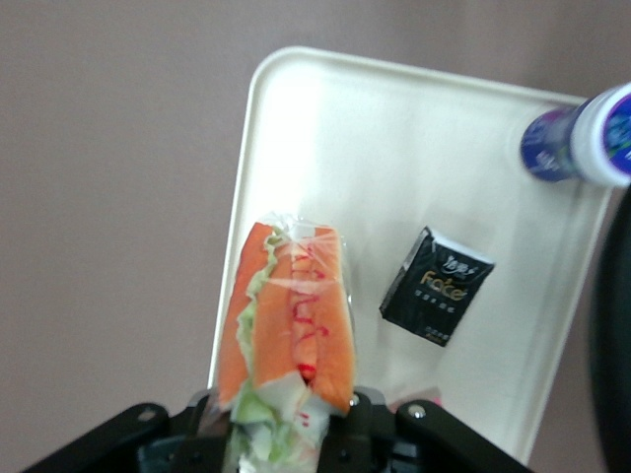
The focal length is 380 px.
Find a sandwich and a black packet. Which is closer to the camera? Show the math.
Sandwich: pixel (287, 324), depth ≈ 12.2 cm
Black packet: pixel (436, 287), depth ≈ 26.6 cm
Comparison: 12.2 < 26.6
Closer: sandwich
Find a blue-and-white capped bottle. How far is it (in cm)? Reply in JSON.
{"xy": [581, 137], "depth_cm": 20.3}
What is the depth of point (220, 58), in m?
0.28
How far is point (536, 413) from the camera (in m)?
0.31
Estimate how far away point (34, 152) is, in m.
0.29
